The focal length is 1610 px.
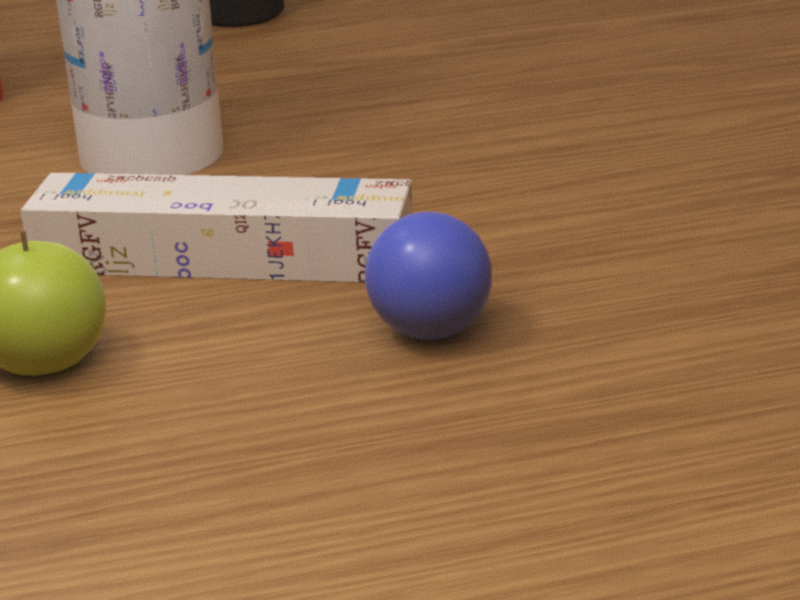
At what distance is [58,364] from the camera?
73.9 centimetres

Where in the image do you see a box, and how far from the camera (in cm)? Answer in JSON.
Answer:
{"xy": [217, 224], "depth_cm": 82.2}

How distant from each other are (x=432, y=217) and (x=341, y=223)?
0.248 feet

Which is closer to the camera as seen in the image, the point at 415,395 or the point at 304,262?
the point at 415,395

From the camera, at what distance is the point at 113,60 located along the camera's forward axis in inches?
36.12

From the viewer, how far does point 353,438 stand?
698 mm

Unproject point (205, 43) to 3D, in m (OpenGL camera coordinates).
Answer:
(-0.114, 0.150, -0.944)

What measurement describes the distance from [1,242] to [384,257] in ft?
0.840

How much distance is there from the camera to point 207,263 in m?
0.833

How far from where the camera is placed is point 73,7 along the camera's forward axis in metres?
0.913

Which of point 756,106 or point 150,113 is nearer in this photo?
point 150,113

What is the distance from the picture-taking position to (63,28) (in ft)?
3.055

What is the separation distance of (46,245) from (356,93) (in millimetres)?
367

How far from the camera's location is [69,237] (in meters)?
0.837

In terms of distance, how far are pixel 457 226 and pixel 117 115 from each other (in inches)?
10.82

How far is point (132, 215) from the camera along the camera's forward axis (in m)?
0.826

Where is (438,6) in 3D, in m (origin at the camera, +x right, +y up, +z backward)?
(0.029, 0.223, -1.224)
